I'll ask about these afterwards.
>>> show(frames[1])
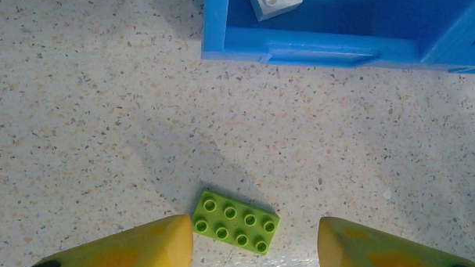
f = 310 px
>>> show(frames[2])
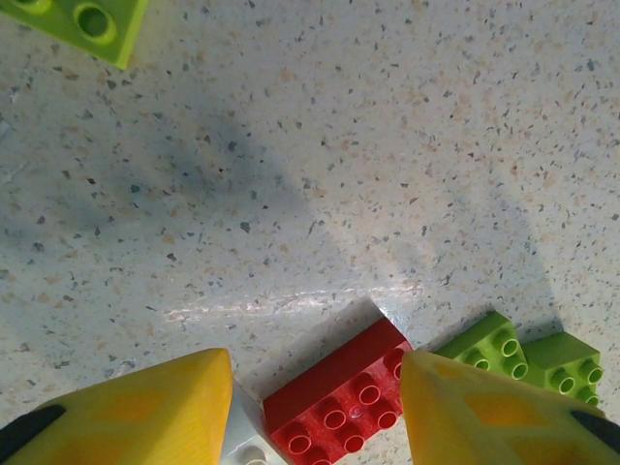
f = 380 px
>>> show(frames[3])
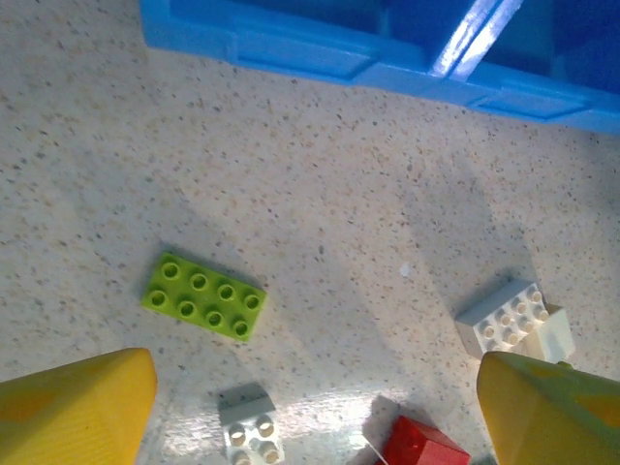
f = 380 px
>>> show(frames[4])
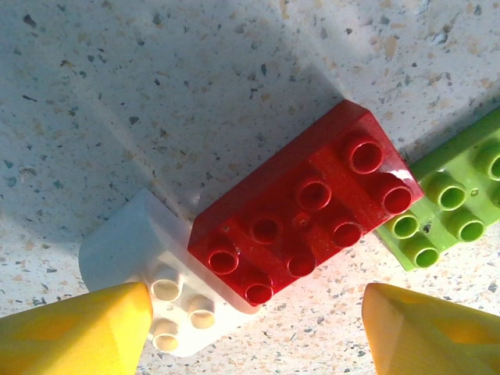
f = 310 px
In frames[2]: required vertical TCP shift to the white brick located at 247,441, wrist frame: 0.061 m down
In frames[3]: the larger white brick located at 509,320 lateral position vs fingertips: 0.136 m right
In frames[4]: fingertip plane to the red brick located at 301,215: 0.006 m
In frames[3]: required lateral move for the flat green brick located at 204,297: left
